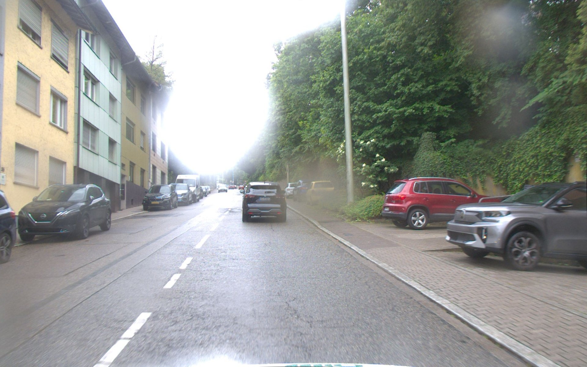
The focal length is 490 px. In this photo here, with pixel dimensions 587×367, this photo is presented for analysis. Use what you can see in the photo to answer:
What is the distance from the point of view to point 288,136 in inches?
2054

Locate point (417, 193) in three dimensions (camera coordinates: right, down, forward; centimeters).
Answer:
(393, 41, 1629)

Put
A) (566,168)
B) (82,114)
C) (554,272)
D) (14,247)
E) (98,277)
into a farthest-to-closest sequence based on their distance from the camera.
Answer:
(82,114), (566,168), (14,247), (554,272), (98,277)

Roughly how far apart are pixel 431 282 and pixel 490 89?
13.6m

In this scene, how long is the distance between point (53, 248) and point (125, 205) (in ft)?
64.2

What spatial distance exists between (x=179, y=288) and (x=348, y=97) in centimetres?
1535

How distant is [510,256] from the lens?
28.0ft

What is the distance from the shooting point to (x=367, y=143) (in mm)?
22313

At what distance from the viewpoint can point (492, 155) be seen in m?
20.0

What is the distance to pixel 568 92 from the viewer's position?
15.9 m

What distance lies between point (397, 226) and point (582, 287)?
10840 millimetres

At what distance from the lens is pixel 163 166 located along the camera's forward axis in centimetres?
4705

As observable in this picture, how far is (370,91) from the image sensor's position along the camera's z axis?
24.2m

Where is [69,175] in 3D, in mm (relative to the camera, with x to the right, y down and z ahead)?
(-10555, -231, 22751)

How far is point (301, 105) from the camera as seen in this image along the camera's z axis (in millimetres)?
50543

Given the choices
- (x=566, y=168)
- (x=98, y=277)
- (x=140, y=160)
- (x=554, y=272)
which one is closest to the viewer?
(x=98, y=277)

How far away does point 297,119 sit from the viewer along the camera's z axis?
49475 mm

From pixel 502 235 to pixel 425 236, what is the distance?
5.54 metres

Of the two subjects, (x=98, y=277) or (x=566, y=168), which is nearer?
(x=98, y=277)

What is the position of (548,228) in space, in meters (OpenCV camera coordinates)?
(4.37, 0.80, 8.61)

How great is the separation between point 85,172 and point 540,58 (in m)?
21.2

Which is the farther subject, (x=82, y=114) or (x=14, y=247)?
(x=82, y=114)
